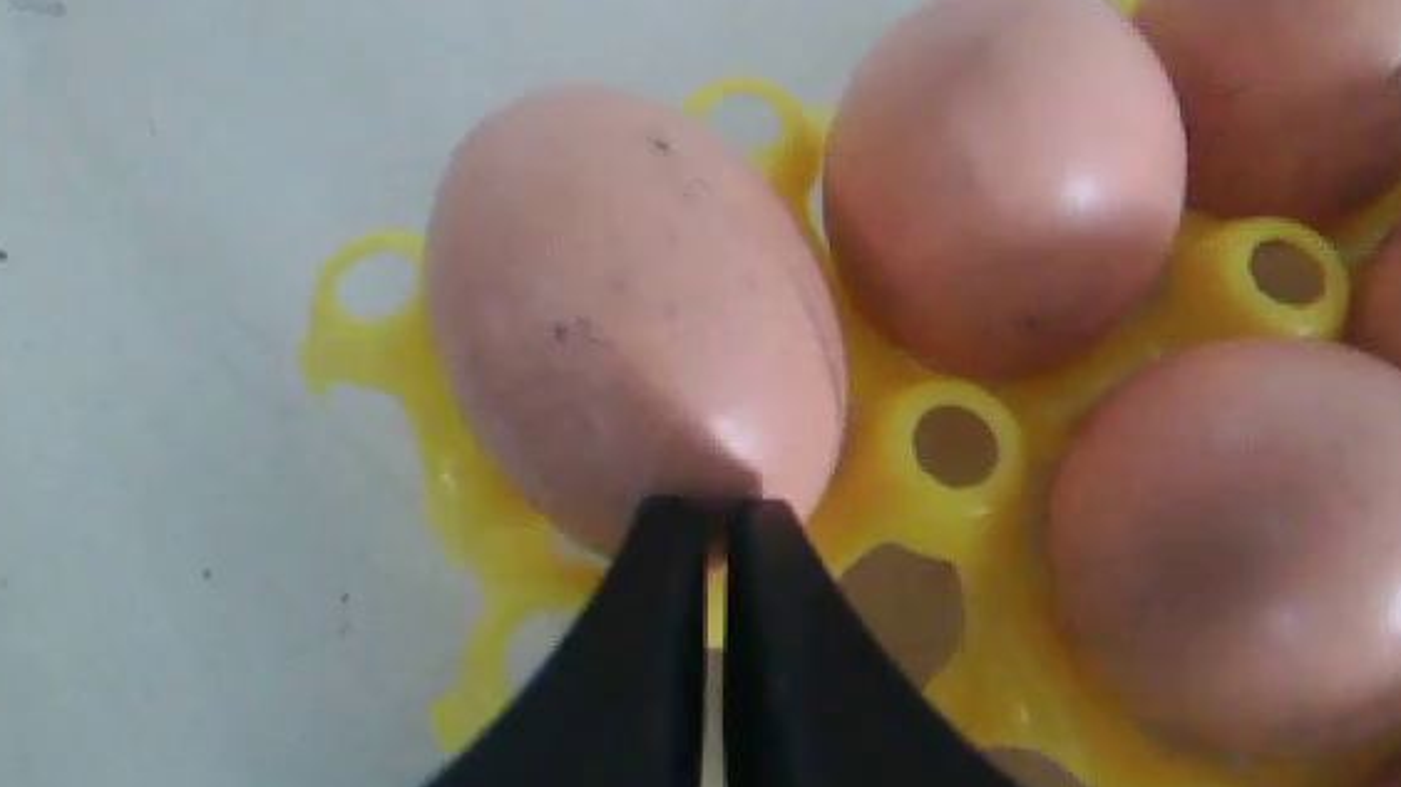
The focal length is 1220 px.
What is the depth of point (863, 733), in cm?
7.9
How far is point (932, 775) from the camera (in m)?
0.074
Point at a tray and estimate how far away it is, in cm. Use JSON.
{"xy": [1183, 279], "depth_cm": 15.1}
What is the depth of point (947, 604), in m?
0.135
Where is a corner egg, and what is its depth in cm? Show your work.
Position in the image: (627, 304)
Edge pixels: (437, 345), (824, 277)
Size in pixels = √((824 − 437)² + (345 − 277)²) = 393 px
Actual size ≈ 4.2 cm
Depth = focal length × actual size ÷ size in pixels = 1220 × 4.2 ÷ 393 = 13.0 cm
